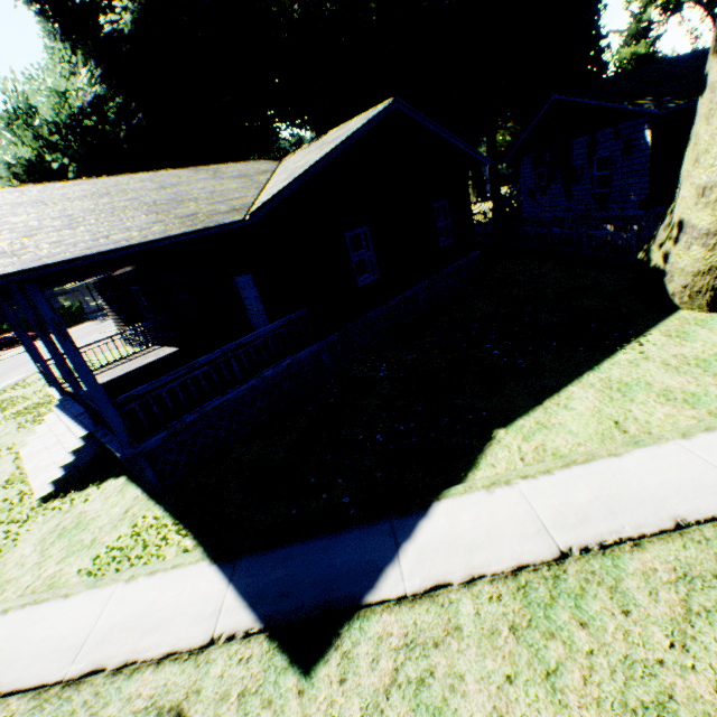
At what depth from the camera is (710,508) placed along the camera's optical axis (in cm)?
392

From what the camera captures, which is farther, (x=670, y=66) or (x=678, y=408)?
(x=670, y=66)

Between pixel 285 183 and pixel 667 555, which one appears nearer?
pixel 667 555

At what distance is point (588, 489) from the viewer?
14.9 feet

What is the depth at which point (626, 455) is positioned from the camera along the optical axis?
4.86 meters

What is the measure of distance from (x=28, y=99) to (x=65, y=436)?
17.7 metres

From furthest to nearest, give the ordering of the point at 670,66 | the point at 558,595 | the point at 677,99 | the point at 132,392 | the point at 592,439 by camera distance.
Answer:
the point at 670,66
the point at 677,99
the point at 132,392
the point at 592,439
the point at 558,595

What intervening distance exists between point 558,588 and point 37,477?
11.2 metres

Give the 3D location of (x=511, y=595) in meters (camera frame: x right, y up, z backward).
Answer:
(1.55, -2.40, -3.63)

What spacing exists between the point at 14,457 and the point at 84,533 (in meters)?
6.96

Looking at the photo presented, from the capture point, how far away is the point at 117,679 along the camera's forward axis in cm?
390

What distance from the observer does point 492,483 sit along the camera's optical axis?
16.4ft

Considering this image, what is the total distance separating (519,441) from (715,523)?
2.36 meters

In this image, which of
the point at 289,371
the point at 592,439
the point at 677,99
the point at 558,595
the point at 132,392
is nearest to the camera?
the point at 558,595

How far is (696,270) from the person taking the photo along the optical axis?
7863 millimetres

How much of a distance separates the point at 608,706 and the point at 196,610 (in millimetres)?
4283

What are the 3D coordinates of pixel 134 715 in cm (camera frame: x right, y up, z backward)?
(-220, -352, -353)

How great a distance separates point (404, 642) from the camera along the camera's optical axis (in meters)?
3.50

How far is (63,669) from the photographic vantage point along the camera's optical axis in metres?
4.17

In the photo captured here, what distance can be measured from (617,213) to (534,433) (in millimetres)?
15198

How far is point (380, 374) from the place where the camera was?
938 cm

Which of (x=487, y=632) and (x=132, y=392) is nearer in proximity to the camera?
(x=487, y=632)

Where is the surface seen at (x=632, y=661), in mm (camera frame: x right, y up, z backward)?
(2246, -2485, -2939)
